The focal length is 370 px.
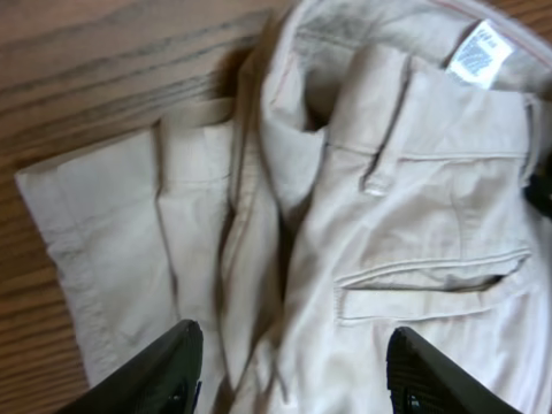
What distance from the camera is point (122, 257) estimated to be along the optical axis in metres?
0.180

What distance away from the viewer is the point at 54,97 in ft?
0.532

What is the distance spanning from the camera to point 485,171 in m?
0.199

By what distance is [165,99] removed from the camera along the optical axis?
176 millimetres

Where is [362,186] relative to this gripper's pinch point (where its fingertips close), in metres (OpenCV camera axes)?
(0.033, -0.043, 0.065)

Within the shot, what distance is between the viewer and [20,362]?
0.173 meters

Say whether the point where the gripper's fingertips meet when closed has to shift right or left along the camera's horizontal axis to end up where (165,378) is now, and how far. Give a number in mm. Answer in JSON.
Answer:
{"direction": "left", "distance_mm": 26}

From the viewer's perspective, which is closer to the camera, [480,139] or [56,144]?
[56,144]

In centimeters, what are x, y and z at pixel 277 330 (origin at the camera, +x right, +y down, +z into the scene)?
(0.1, 5.6, 16.8)

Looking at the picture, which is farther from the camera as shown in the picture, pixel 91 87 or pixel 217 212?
pixel 217 212

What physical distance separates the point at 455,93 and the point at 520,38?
64mm

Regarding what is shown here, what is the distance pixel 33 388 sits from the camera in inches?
6.94

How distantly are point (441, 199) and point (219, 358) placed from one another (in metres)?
0.144

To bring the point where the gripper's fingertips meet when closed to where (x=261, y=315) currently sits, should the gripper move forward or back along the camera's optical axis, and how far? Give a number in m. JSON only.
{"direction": "forward", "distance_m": 0.082}

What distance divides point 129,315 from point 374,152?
139 millimetres

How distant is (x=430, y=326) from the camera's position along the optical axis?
0.594ft

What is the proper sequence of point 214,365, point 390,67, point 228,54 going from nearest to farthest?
point 390,67 → point 228,54 → point 214,365

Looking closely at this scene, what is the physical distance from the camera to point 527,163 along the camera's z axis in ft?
0.728

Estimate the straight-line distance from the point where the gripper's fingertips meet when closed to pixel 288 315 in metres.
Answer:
0.062

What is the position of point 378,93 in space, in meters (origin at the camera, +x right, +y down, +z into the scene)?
(0.044, -0.049, 0.158)

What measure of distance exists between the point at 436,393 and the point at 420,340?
0.052ft

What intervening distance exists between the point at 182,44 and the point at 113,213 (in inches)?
3.32

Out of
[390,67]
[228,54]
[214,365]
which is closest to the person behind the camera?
[390,67]

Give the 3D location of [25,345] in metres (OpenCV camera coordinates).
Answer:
(-0.112, 0.062, 0.173)

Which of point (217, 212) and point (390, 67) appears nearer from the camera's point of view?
point (390, 67)

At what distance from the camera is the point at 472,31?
0.629 feet

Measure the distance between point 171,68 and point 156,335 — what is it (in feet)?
0.427
